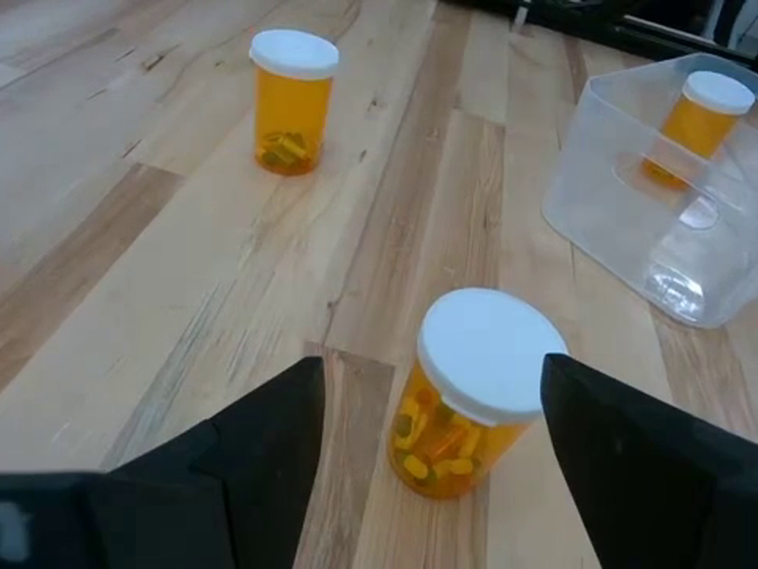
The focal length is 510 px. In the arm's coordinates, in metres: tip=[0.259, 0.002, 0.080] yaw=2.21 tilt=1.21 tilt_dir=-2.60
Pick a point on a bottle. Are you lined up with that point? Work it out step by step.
Bottle: pixel (466, 402)
Spot straight below the gripper: (358, 551)
Offset right in the image ≈ 0.018 m
Offset up in the image ≈ 0.017 m
Image right, in the arm's axes = (cos(yaw), sin(yaw)) = (cos(2.21), sin(2.21)) = (-0.597, 0.803)
Image up, in the arm's axes = (-sin(yaw), cos(yaw)) = (-0.803, -0.597)
Move = offset right × image right + offset up × image up = 0.018 × (-0.597, 0.803) + 0.017 × (-0.803, -0.597) = (-0.024, 0.004) m
Target = tip + move = (0.259, 0.002) + (-0.024, 0.004) = (0.235, 0.006) m
Distance to move = √((-0.024)² + 0.004²) = 0.024 m
Lined up (within 0.02 m)? 0.024 ≥ 0.02, so no
